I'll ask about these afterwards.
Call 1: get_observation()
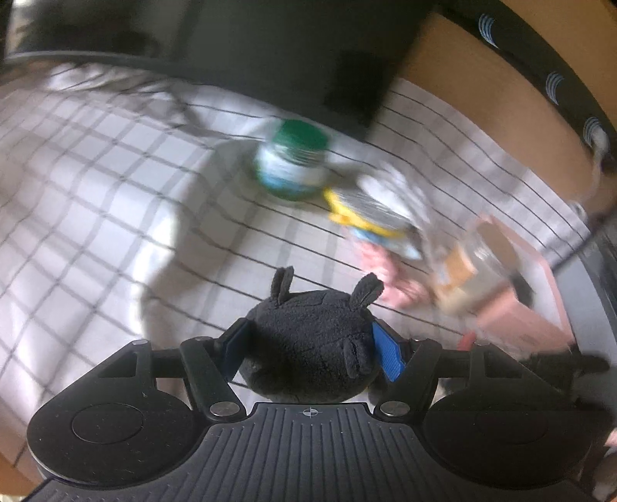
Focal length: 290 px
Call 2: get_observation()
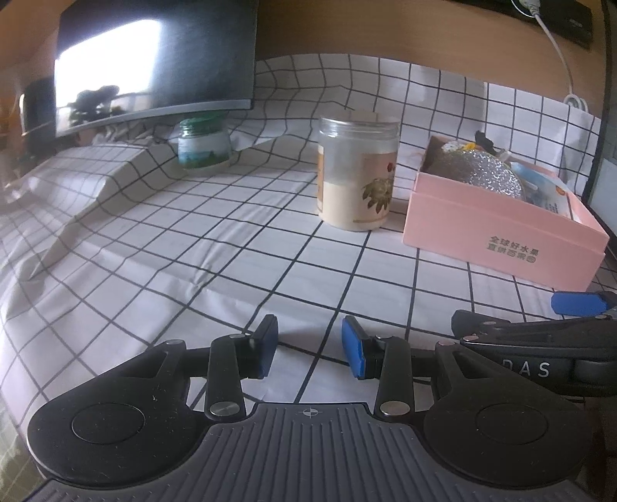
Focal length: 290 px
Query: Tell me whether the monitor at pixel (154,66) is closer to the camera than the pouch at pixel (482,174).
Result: no
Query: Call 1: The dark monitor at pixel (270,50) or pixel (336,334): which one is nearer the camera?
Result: pixel (336,334)
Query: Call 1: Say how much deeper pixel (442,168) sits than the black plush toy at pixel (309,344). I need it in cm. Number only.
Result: 31.8
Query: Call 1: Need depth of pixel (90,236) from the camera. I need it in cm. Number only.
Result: 20.6
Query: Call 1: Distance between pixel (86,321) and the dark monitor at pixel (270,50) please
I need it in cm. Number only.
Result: 32.5
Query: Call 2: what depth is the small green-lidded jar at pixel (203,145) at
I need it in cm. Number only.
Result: 35.6
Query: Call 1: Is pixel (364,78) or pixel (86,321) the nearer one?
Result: pixel (86,321)
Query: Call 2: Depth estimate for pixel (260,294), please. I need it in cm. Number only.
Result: 19.6
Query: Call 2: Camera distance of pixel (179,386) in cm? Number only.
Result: 6.9
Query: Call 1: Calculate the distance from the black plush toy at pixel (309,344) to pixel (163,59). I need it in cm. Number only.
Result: 38.2
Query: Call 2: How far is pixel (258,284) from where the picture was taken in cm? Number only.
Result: 20.5
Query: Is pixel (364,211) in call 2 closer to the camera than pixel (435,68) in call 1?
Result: yes
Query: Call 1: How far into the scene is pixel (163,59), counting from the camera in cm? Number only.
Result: 27.6
